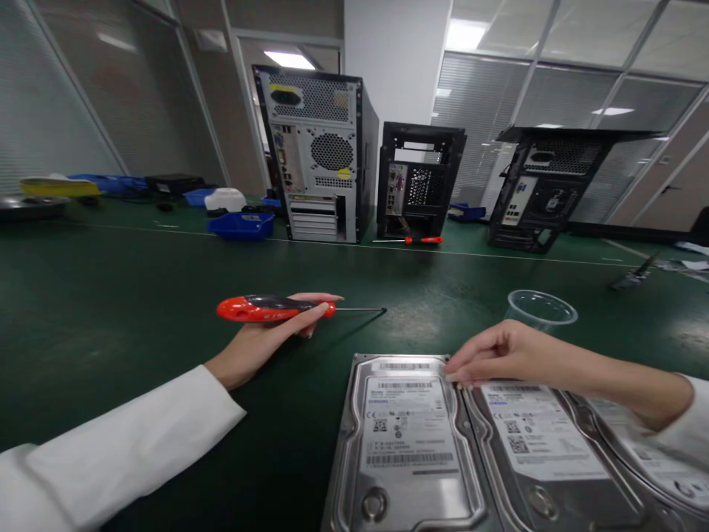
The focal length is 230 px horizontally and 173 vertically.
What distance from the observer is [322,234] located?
63.3cm

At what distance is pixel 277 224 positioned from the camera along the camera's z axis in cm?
73.3

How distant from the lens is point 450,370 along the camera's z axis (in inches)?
7.38

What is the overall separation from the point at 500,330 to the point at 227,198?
3.238ft

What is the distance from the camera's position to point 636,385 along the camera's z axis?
0.116 m

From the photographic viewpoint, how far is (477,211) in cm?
90.4

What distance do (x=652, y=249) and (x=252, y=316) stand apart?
1.229 meters

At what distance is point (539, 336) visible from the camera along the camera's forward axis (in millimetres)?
164

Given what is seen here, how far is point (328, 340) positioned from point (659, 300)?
800 mm

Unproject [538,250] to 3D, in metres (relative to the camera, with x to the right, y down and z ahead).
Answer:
(0.528, -0.059, 0.573)

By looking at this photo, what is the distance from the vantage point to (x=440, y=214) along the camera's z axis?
0.606m

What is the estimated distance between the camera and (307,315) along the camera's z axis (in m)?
0.237

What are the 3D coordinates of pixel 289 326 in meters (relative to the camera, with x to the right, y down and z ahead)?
(-0.058, 0.075, 0.232)

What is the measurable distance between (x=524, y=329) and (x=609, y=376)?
0.062 metres

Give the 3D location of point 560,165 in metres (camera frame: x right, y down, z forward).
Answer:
(0.473, -0.312, 0.446)

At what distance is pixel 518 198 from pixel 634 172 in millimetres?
4522

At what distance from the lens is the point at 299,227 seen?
24.81 inches
